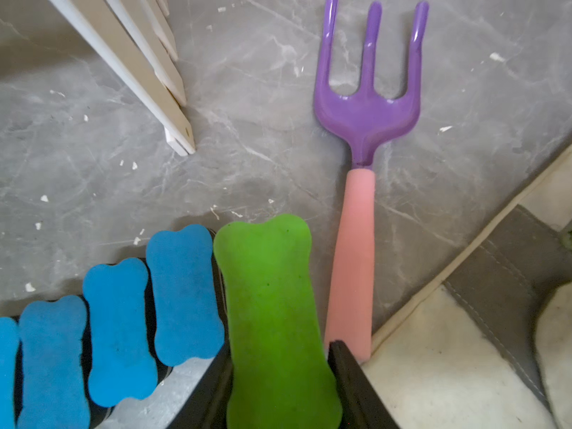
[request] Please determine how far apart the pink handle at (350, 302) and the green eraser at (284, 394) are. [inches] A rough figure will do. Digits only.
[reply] 3
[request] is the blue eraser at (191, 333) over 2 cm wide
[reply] Yes.
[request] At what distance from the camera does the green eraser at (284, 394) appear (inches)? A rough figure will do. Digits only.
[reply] 3
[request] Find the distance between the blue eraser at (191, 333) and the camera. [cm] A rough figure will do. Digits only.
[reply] 14
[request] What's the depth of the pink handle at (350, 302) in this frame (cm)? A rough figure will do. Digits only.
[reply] 14
